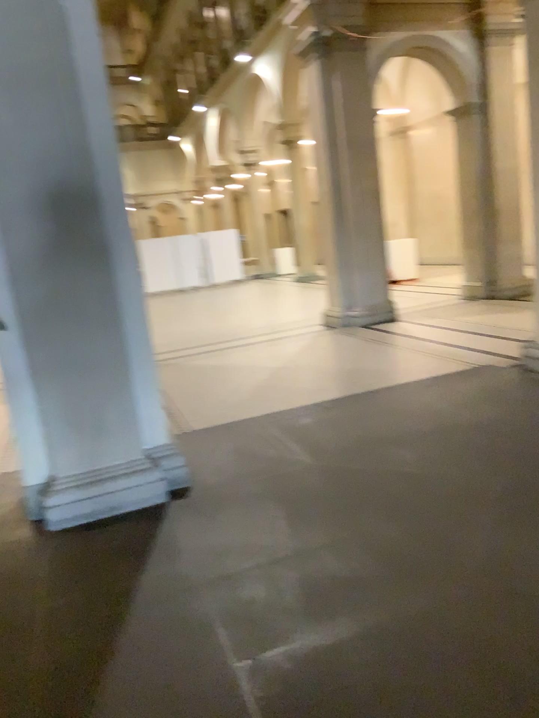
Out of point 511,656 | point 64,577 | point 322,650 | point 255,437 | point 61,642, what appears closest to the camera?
point 511,656

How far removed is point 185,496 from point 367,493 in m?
1.14

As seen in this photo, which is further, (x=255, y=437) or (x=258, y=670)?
(x=255, y=437)

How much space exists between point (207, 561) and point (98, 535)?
78 cm

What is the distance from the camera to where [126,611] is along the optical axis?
2627 mm

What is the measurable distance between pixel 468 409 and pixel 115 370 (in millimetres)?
2715

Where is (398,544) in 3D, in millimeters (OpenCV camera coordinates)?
(631, 934, 2889)

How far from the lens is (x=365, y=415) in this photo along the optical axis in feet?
15.9

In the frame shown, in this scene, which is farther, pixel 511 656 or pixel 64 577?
pixel 64 577

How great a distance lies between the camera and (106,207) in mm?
3578

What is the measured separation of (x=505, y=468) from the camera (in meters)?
3.54

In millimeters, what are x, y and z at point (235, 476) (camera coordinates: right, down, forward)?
(-217, 840, 3988)

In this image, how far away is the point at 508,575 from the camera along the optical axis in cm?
254

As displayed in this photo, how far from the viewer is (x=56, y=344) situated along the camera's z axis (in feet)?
11.5

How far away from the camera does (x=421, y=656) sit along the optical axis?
214 cm

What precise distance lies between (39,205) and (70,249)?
290 mm

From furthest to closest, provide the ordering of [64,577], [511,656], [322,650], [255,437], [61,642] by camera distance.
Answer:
[255,437] > [64,577] > [61,642] > [322,650] > [511,656]

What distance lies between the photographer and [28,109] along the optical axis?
3.24 metres

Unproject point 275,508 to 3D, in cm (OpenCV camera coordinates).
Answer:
(4, 91, 346)

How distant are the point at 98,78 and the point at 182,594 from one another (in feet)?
9.39

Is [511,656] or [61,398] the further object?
[61,398]

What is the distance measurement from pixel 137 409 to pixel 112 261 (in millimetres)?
946

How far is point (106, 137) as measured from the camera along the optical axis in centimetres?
356
